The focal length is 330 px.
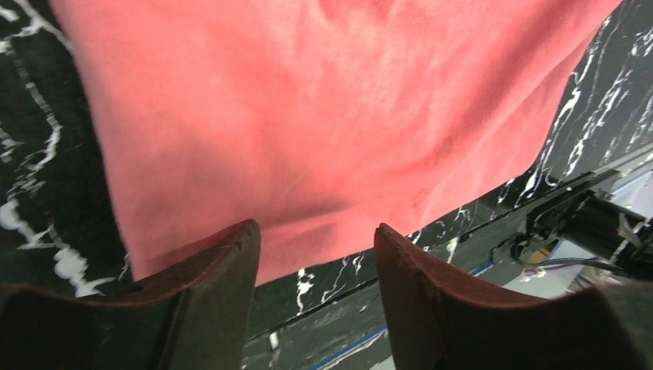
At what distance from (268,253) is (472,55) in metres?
0.14

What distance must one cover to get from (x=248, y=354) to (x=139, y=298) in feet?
0.53

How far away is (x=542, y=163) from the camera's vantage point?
11.84 inches

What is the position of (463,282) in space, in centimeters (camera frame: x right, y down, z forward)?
(3.5, 2.3, 8.1)

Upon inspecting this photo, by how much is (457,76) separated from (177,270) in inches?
5.72

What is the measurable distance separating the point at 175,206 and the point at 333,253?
0.281ft

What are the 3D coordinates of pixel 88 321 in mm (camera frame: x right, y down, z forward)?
(-31, 18, 45)

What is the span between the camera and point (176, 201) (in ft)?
0.39

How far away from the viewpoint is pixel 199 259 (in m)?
0.10

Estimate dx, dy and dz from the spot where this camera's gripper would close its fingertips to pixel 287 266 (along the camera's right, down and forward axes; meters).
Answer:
(-0.014, 0.021, 0.016)

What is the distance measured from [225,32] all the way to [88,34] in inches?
1.41

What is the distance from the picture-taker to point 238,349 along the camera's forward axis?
4.47 inches

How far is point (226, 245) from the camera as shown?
0.11 m

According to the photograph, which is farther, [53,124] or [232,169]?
[232,169]

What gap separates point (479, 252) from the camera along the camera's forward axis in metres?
0.33

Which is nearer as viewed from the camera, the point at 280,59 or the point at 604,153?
the point at 280,59

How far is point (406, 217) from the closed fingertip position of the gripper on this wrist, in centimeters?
6.2

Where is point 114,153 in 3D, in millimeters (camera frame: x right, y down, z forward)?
(-63, -11, 101)

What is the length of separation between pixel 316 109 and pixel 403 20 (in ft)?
0.17

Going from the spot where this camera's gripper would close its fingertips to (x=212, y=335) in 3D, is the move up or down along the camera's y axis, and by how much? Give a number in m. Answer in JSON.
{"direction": "down", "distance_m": 0.021}

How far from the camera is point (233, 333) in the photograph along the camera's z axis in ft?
0.35

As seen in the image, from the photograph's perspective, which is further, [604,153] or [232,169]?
[604,153]

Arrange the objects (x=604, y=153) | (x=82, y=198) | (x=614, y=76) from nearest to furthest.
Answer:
(x=82, y=198)
(x=614, y=76)
(x=604, y=153)

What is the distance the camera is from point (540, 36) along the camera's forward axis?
165 millimetres

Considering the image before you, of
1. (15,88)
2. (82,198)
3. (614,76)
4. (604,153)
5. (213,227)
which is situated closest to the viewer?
(15,88)

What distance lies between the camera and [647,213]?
569mm

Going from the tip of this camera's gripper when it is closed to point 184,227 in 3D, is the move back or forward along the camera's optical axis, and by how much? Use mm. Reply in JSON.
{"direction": "back", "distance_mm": 24}
